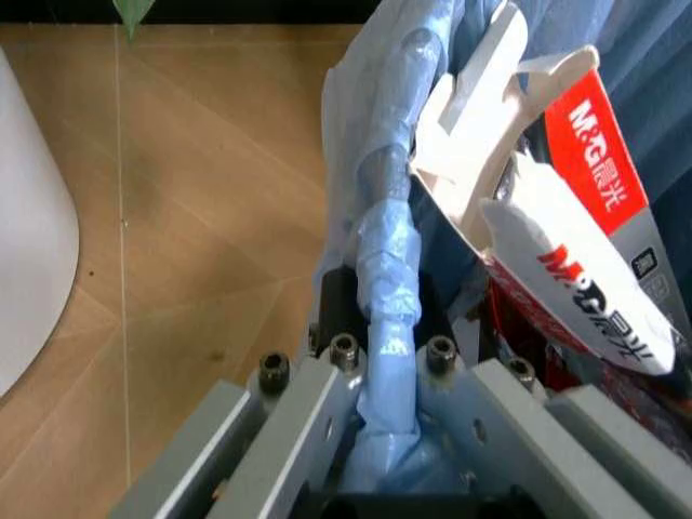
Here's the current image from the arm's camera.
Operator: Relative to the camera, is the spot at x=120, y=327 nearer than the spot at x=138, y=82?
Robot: Yes.
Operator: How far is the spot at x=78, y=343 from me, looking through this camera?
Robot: 15.5in.
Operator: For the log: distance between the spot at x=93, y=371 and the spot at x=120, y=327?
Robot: 1.8in.
